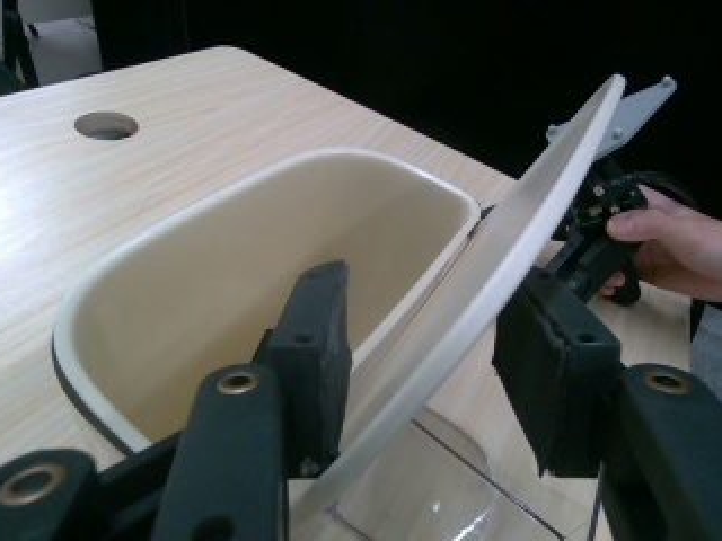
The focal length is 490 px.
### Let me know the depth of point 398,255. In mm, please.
225 mm

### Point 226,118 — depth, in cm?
49 cm

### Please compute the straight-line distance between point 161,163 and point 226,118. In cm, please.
11 cm

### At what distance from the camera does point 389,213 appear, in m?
0.22 m

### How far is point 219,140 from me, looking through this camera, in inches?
18 in

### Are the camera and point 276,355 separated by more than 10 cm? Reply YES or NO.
NO

